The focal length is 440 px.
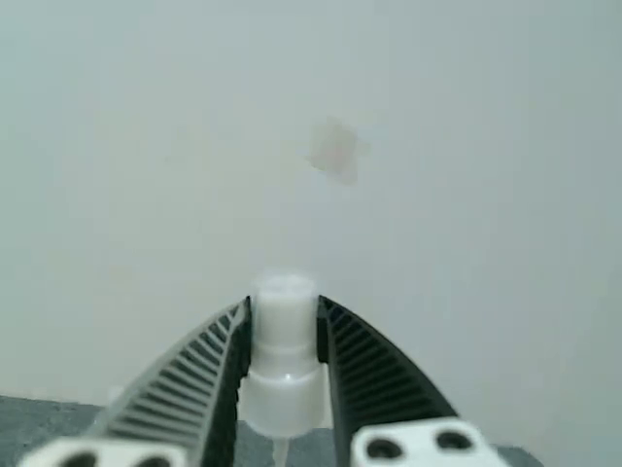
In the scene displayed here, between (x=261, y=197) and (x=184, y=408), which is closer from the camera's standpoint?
(x=184, y=408)

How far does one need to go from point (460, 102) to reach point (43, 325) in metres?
0.495

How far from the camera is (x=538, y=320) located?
578 mm

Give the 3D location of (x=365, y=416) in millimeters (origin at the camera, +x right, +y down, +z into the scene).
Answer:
(10, 33, 81)

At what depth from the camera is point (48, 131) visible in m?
0.399

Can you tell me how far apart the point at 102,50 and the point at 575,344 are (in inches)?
26.21

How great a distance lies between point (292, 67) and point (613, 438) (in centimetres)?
73.2

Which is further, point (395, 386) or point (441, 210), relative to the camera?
point (441, 210)

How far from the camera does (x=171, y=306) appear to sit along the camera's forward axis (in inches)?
18.93

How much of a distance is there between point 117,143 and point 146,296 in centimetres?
16.2

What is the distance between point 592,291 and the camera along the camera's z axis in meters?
0.576

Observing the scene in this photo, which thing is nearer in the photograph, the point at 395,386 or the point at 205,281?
the point at 395,386

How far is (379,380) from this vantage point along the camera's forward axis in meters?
0.090

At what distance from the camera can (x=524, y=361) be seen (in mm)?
600

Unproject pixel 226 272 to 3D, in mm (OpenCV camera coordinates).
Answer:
(-90, 37, 478)

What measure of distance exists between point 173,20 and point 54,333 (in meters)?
0.339

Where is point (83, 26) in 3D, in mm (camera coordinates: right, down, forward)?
(-193, -180, 375)

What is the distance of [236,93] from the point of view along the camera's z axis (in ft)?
1.359

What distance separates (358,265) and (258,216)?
129 millimetres

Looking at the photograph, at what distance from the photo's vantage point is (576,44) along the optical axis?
0.455m

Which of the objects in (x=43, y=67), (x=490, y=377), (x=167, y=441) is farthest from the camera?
(x=490, y=377)

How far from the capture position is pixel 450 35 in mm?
431

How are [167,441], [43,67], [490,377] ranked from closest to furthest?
1. [167,441]
2. [43,67]
3. [490,377]
